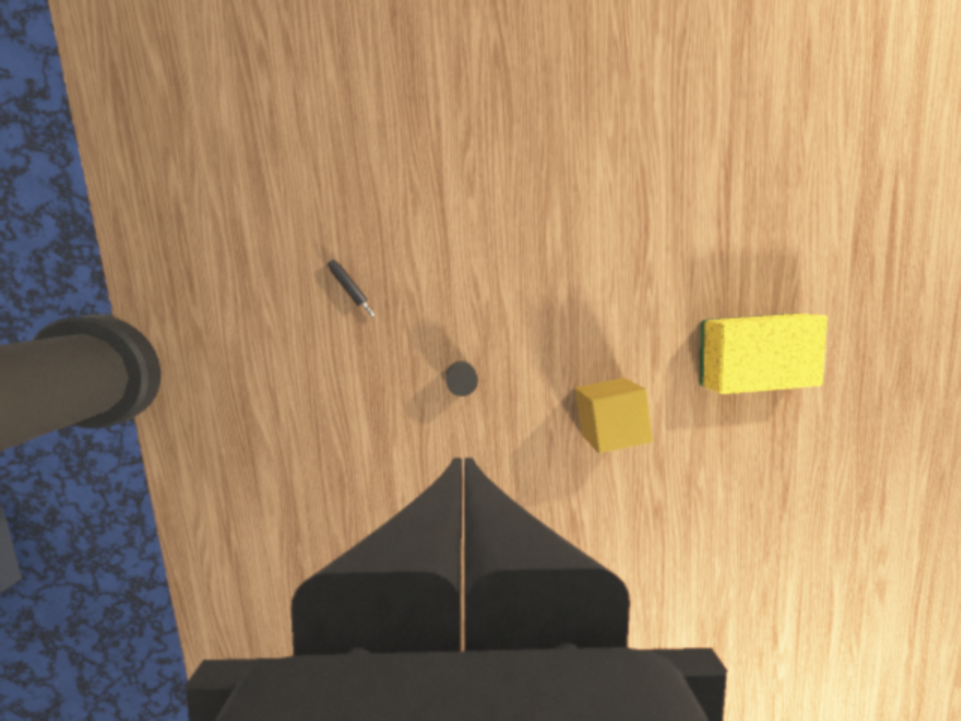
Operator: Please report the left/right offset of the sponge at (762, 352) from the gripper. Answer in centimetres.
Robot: right: 25.2 centimetres
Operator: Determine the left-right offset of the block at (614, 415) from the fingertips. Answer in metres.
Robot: right: 0.122 metres
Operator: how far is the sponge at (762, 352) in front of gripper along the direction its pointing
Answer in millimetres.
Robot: 198 millimetres
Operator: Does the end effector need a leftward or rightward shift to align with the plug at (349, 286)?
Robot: left
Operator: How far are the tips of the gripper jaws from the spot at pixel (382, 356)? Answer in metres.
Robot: 0.228 metres
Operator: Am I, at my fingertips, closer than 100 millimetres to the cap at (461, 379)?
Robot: no
